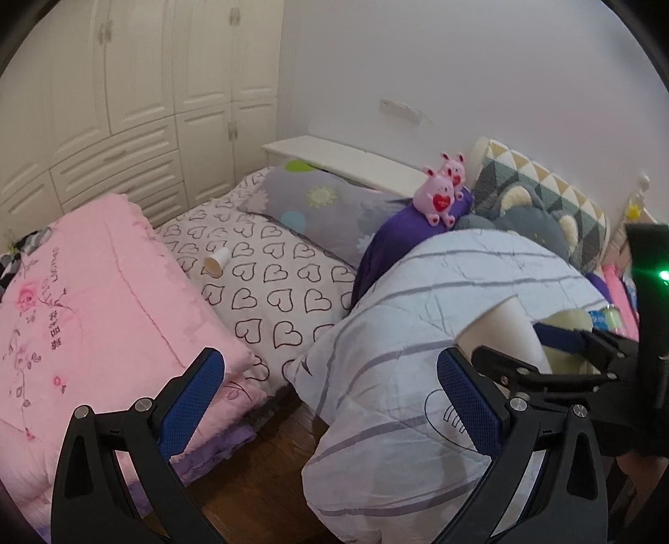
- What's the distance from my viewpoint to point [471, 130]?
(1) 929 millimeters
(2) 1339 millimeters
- (1)
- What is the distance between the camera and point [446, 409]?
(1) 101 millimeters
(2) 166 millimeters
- (2)
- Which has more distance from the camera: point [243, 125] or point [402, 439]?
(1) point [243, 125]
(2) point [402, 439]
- (1)
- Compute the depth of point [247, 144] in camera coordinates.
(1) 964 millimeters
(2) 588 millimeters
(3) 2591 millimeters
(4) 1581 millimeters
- (4)
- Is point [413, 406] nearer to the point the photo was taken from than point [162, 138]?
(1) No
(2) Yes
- (2)
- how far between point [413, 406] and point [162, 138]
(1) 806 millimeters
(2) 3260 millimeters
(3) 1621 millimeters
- (3)
